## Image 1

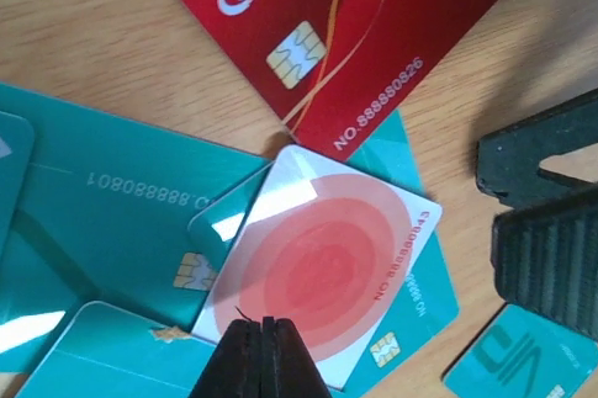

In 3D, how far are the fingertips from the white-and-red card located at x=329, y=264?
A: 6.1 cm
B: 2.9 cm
B

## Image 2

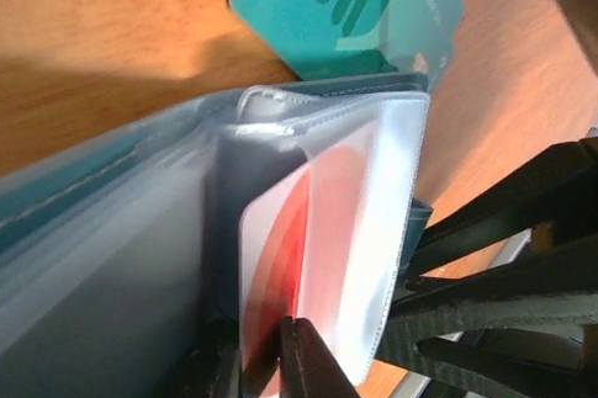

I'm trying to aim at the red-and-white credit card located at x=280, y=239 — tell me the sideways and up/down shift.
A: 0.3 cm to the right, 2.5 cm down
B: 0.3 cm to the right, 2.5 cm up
B

